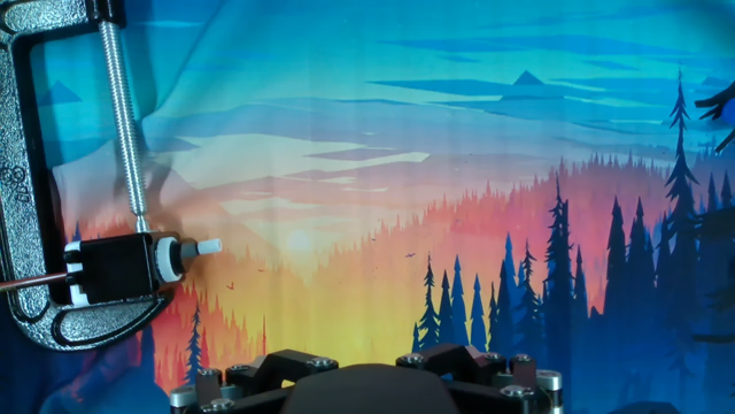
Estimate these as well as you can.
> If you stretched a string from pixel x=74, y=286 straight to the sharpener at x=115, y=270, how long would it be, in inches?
1.1 inches
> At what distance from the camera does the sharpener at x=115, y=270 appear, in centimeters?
35.2 centimeters
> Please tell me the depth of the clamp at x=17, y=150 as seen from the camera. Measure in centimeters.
40.6 centimeters
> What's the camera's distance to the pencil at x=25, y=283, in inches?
15.6 inches
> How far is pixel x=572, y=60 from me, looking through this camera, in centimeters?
42.8 centimeters
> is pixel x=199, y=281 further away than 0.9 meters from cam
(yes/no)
no
